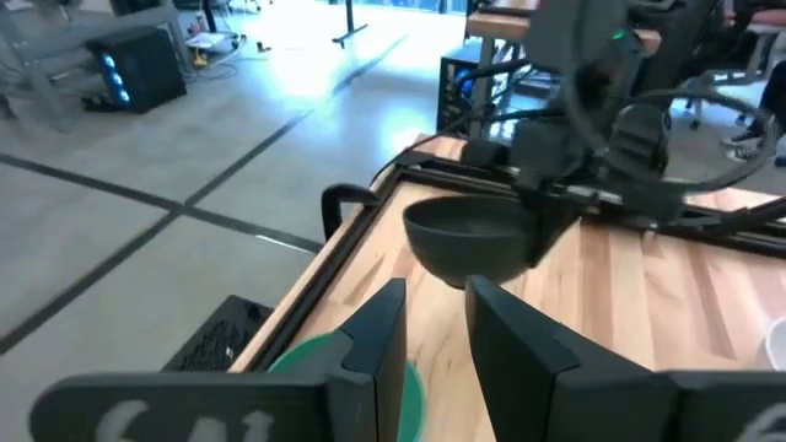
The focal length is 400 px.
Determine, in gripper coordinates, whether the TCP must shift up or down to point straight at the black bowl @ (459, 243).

down

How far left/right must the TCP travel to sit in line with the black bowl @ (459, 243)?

right 4.1 cm

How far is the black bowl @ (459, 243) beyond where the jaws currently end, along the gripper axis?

about 20.4 cm

